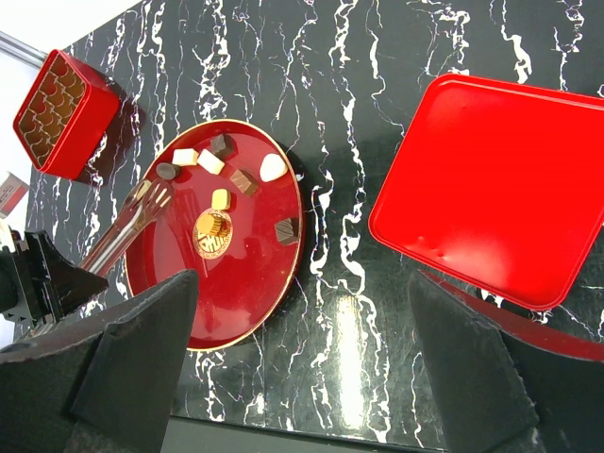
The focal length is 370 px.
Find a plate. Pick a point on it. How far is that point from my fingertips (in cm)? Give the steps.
Where the fingertips would meet: pixel (301, 278), depth: about 14.9 cm
Plate: pixel (246, 274), depth: about 46.2 cm
Forward = object depth - fingertip depth = 46.2 - 14.9 = 31.3 cm
Right of the fingertips: about -7.2 cm
Down from the fingertips: about 3.5 cm
Distance = sqrt(forward^2 + right^2 + down^2) = sqrt(31.3^2 + (-7.2)^2 + 3.5^2) = 32.3 cm
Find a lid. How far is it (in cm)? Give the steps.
Location: (492, 197)
Edge pixels: (460, 278), (542, 89)
Apparent span = sqrt((542 - 460)^2 + (278 - 89)^2) = 206 px
Real span: about 18.8 cm
Distance = focal length * real span / apparent span = 370 * 18.8 / 206 = 33.8 cm
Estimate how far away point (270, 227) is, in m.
0.455
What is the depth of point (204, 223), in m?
0.482
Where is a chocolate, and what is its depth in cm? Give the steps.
Location: (286, 228)
Edge pixels: (286, 219), (286, 244)
Apparent span = 244 - 219 = 25 px
Real span: about 2.9 cm
Distance = focal length * real span / apparent span = 370 * 2.9 / 25 = 42.9 cm
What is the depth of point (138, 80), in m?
0.643
